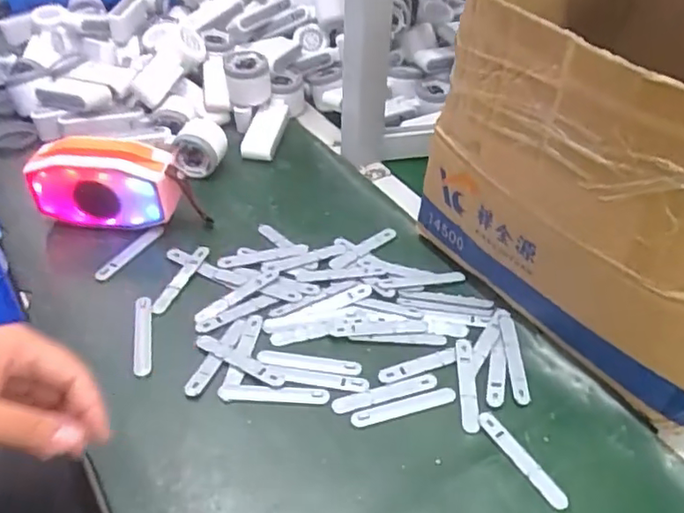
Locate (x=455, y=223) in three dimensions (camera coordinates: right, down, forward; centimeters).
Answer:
(11.4, -3.3, 60.6)

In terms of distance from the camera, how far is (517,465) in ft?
1.584

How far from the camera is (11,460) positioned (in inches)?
20.59

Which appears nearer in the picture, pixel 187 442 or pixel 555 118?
pixel 555 118

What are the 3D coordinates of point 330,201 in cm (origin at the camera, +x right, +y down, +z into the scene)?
(-1.4, -6.6, 72.9)

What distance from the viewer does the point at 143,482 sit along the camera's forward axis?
47.2 centimetres

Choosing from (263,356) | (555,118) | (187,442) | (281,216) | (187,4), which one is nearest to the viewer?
(555,118)

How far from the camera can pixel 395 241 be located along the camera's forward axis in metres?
0.684

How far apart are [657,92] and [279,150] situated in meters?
0.505

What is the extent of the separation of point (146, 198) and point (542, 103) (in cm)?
40.6

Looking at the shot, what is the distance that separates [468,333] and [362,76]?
0.493m

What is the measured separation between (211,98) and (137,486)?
1.761 ft

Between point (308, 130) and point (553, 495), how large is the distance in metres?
0.564

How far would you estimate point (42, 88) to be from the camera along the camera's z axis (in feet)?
2.645

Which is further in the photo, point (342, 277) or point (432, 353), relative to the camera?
point (342, 277)

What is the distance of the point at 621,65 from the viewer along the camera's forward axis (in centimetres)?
37.5

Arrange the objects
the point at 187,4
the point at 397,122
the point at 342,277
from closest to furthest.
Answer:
the point at 342,277 → the point at 397,122 → the point at 187,4

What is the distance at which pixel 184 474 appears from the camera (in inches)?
18.81

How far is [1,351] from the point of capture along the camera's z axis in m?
0.380

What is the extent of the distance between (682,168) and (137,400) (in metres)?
0.453

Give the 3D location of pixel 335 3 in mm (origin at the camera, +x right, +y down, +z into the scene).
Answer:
(-9, -360, 871)

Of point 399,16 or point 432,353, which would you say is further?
point 399,16

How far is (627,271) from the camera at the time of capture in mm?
440
